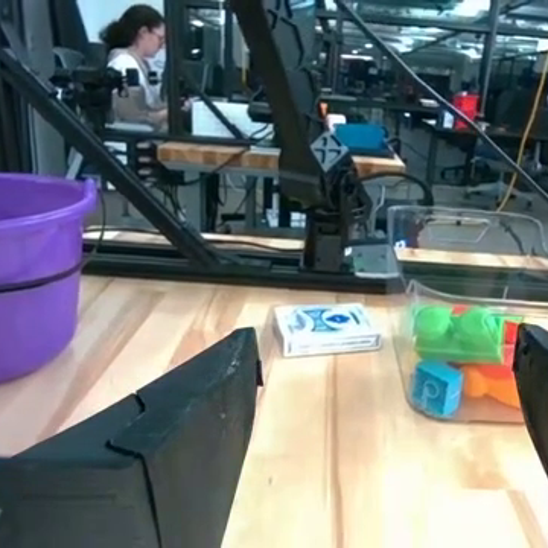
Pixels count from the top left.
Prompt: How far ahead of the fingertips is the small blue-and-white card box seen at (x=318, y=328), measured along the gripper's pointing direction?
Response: Around 31.7 cm.

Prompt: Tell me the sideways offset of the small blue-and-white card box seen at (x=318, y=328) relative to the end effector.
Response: 3.9 cm to the left.

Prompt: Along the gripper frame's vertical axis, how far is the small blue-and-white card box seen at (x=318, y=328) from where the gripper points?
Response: 15.9 cm down.

